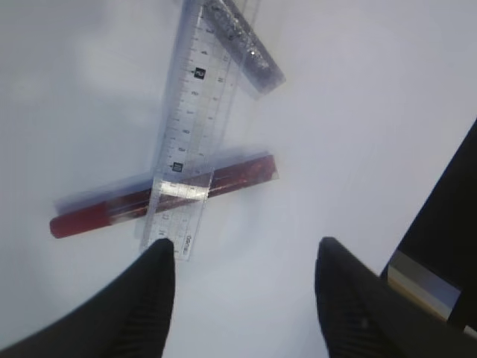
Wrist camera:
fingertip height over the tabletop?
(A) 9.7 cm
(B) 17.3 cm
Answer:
A
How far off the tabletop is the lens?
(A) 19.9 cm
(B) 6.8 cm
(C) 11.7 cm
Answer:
A
